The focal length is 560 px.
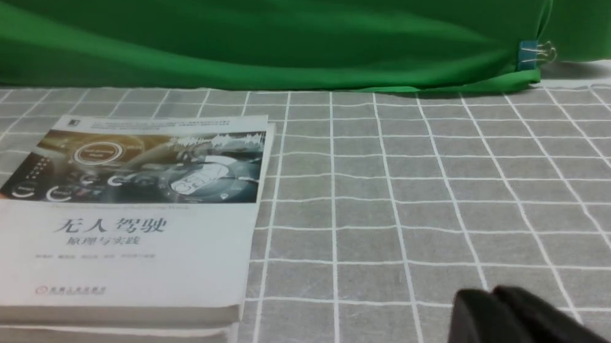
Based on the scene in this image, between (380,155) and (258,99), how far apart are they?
17.3 centimetres

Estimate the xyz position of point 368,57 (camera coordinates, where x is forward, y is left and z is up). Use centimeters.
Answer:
(64.8, -7.2, 13.1)

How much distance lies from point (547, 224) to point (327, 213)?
166 millimetres

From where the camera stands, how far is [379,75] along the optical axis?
655mm

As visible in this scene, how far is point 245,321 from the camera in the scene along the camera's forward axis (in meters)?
0.339

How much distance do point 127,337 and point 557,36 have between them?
0.571 metres

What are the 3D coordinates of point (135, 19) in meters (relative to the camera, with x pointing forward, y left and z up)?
(0.623, 0.191, 0.171)

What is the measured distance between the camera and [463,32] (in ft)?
2.076

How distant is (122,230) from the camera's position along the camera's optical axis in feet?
1.249

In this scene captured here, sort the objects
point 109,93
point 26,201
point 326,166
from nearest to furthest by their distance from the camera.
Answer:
point 26,201
point 326,166
point 109,93

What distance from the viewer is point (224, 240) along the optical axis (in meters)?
0.376

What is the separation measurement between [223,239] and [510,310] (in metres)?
0.287

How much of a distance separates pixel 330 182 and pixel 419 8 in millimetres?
256

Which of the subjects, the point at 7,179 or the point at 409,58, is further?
the point at 409,58

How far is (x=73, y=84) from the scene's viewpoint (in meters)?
0.651

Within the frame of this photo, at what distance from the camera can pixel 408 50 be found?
2.106ft

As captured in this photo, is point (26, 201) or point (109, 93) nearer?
point (26, 201)

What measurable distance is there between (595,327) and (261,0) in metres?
0.445

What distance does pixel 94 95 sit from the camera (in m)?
0.629

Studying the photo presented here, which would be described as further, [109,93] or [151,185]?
[109,93]

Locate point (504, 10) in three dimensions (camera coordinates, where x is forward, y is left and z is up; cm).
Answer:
(62.1, -21.5, 17.4)

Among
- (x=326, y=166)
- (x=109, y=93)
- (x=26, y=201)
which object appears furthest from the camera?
(x=109, y=93)

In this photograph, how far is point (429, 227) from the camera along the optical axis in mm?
426
